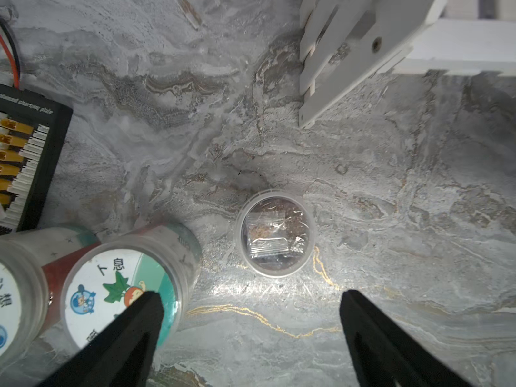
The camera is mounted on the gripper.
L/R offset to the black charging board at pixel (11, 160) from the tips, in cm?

Left by 23.3 cm.

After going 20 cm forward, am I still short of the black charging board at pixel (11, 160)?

Nope.

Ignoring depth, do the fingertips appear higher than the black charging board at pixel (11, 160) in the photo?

Nope.

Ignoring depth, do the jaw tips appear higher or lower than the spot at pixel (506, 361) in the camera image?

Higher.

